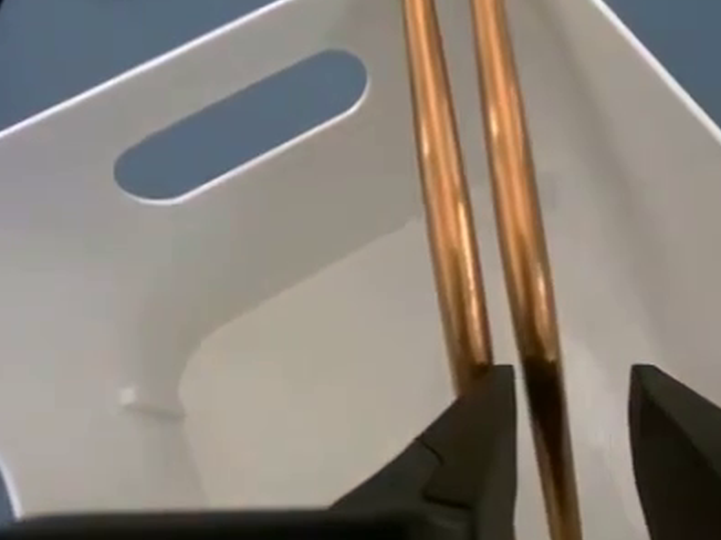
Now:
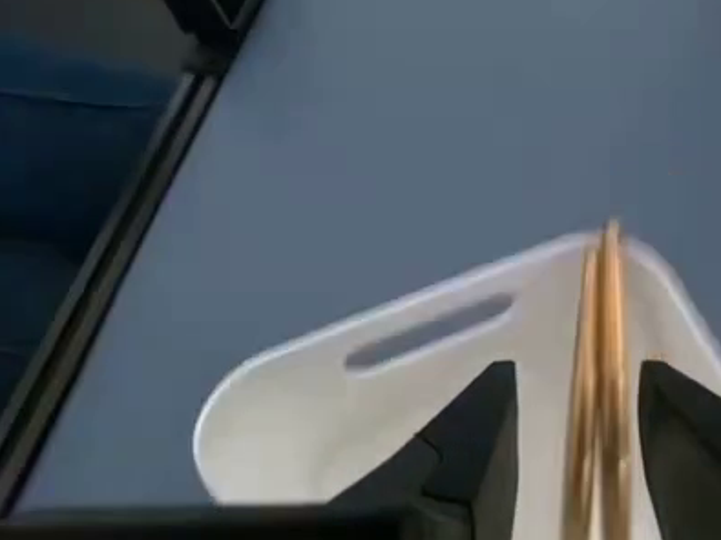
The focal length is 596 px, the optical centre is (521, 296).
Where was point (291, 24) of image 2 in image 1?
out of view
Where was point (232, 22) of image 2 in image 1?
out of view
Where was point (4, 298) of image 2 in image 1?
out of view
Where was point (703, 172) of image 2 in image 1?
out of view
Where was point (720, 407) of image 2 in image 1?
on the gripper
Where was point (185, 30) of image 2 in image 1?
out of view
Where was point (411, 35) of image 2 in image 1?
out of view
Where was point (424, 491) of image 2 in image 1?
on the gripper
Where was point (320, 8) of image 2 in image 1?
out of view
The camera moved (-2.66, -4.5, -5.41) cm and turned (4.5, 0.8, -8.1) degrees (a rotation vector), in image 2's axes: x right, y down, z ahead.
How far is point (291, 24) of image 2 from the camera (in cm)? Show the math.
In image 1: out of view, so can't triangulate
Estimated depth ≈ 34.7 cm
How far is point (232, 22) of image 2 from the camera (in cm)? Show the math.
In image 1: out of view, so can't triangulate
Estimated depth ≈ 32.2 cm
